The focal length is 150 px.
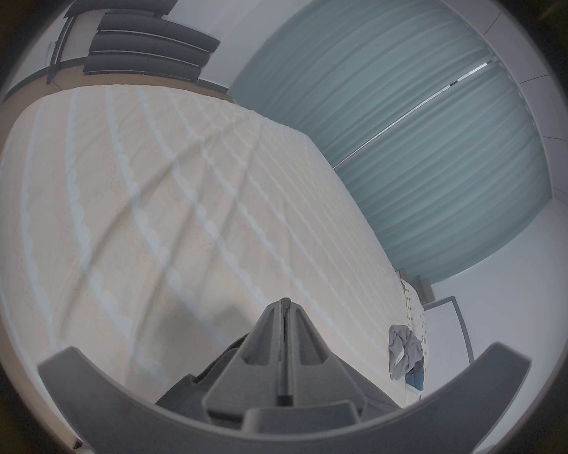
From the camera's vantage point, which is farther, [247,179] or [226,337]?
[247,179]

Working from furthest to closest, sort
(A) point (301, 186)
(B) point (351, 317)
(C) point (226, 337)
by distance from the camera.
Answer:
(A) point (301, 186), (B) point (351, 317), (C) point (226, 337)

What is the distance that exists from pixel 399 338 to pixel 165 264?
0.808 metres

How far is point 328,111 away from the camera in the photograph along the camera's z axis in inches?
47.76

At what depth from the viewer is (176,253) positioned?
0.157 metres

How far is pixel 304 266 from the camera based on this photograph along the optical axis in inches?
12.33

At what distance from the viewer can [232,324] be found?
0.164 m

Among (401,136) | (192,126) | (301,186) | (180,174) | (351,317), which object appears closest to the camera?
(180,174)

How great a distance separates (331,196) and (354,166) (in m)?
0.848

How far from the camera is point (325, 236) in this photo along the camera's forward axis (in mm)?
445

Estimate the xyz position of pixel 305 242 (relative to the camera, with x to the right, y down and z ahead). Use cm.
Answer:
(5.3, 3.6, 35.7)

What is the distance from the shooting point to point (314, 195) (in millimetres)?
540

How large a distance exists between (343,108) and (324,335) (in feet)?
5.404

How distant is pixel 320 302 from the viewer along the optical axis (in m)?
0.292

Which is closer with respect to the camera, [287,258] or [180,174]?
[180,174]

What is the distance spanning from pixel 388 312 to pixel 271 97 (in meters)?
2.135

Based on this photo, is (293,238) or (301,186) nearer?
(293,238)

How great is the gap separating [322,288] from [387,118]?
1.531 meters

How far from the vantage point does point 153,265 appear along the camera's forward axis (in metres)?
0.132

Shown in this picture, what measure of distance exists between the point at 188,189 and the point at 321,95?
1643mm

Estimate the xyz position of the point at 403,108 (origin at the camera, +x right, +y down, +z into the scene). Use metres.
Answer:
(1.048, -1.034, 0.902)

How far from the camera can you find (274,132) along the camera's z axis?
1.962ft

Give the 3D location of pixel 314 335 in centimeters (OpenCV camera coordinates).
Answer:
(1.5, 5.1, 6.2)
